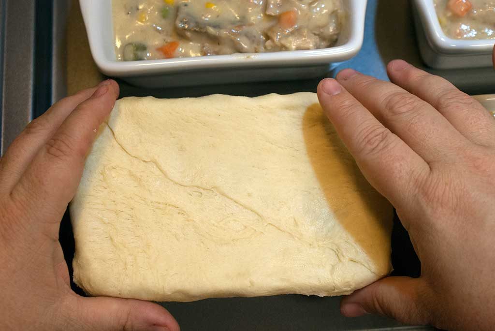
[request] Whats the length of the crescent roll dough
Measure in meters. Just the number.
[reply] 0.165
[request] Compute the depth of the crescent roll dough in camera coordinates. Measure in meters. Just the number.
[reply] 0.337
